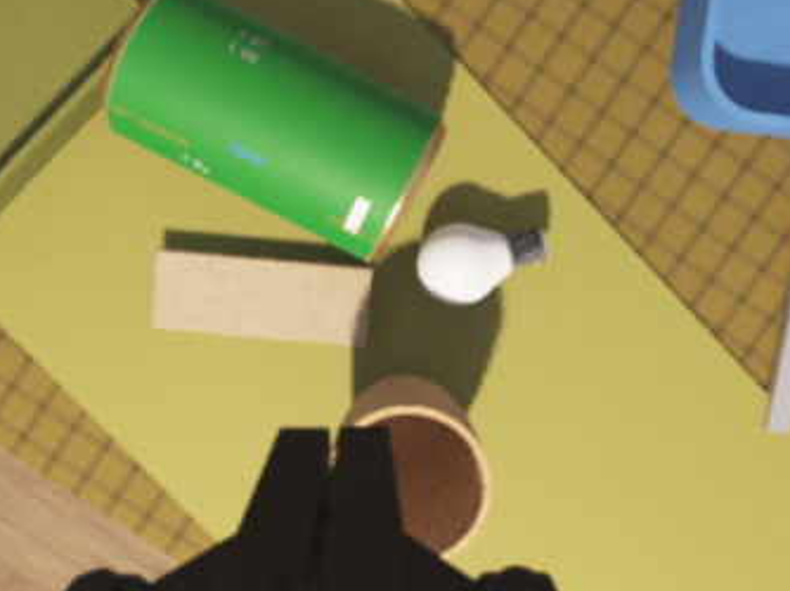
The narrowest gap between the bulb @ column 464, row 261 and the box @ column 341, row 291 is 20 mm.
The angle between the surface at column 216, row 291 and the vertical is 90°.
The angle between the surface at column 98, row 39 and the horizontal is 0°.
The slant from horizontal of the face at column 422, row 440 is 0°.
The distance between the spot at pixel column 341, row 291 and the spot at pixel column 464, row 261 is 58 mm.
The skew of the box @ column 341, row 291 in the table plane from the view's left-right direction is 5°.
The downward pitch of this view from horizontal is 81°.
